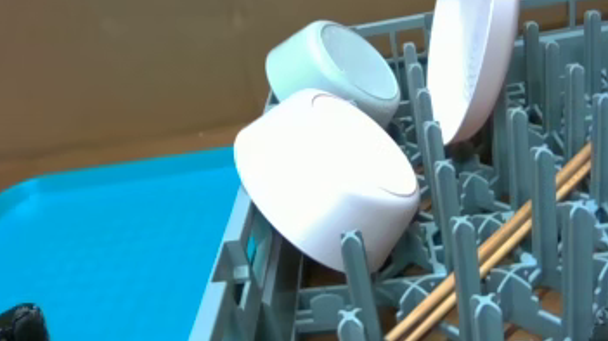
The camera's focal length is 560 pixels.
How far apart are pixel (9, 296) and pixel (553, 179) in real space, point to point? Use centimeters. Round it. Write numbers in words. Forty-one centimetres
How far apart are pixel (539, 66) and pixel (409, 232) in real space, point to point? Use centimeters. Round it. Write numbers in words. Twenty-three centimetres
How far apart are pixel (328, 218) and pixel (458, 137) in real space, point to point? Use centimeters. Round it. Write numbers in words. Fourteen centimetres
